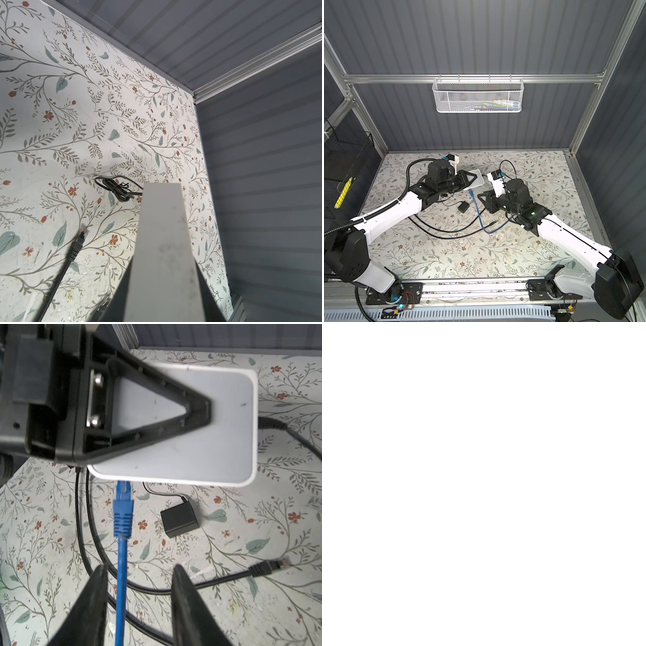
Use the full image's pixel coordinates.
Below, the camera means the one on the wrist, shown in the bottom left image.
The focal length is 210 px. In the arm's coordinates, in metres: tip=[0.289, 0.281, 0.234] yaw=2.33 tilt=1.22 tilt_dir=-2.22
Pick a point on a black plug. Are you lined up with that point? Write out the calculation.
Black plug: at (267, 566)
Going straight down, the gripper lands at: (210, 621)
Error right in the picture ≈ 0.079 m
Error up in the picture ≈ 0.045 m
Picture right, in the arm's axes = (cos(yaw), sin(yaw)) = (cos(2.33), sin(2.33)) = (-0.688, 0.725)
Picture up, in the arm's axes = (-sin(yaw), cos(yaw)) = (-0.725, -0.688)
Move = error right · picture right + error up · picture up = 0.079 · (-0.688, 0.725) + 0.045 · (-0.725, -0.688) = (-0.087, 0.026) m
Target = tip + move = (0.289, 0.281) + (-0.087, 0.026) = (0.202, 0.307) m
Distance to move = √((-0.087)² + 0.026²) = 0.091 m
Lined up (within 0.02 m)? 0.091 ≥ 0.02, so no
